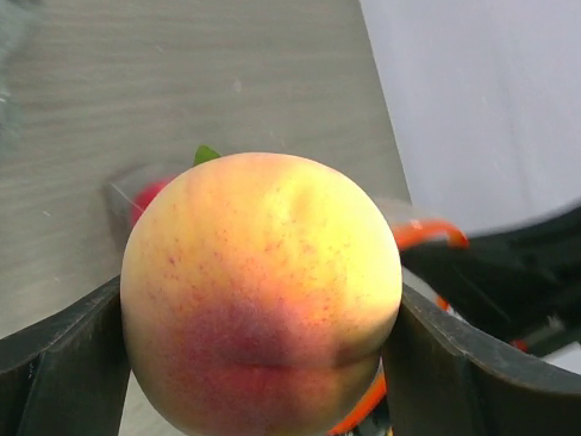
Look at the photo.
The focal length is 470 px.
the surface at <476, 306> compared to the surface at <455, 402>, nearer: surface at <455, 402>
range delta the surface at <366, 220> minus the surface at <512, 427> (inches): 1.7
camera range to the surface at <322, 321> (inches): 4.0
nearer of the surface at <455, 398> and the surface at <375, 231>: surface at <455, 398>
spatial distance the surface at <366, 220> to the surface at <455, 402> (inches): 1.7
